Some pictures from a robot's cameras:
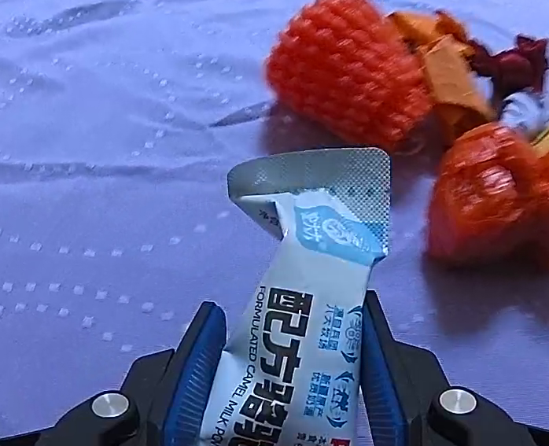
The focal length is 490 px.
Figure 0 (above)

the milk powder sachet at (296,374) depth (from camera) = 0.099 metres
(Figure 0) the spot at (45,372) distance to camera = 0.139 metres
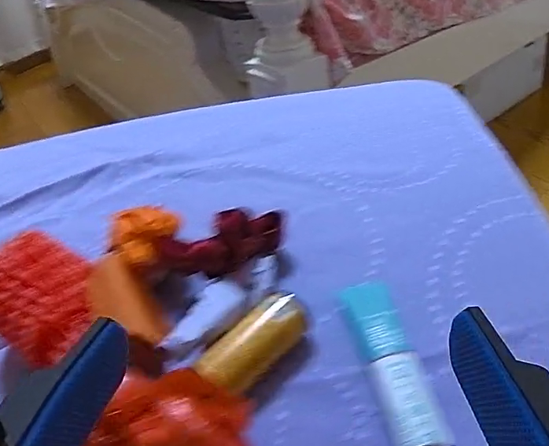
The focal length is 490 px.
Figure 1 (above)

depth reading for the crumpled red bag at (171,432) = 0.140 metres
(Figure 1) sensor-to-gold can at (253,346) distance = 0.189 metres
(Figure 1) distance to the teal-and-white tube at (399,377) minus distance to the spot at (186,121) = -0.211 metres
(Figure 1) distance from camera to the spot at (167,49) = 1.043 metres
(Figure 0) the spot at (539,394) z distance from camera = 0.140 metres
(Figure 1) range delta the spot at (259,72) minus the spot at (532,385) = 0.650 metres
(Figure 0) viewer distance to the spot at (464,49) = 0.204 metres
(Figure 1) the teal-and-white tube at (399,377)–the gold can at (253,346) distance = 0.058 metres
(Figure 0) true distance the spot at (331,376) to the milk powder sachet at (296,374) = 0.007 metres
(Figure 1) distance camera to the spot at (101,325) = 0.106 metres
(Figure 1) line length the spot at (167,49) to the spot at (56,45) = 1.304 metres
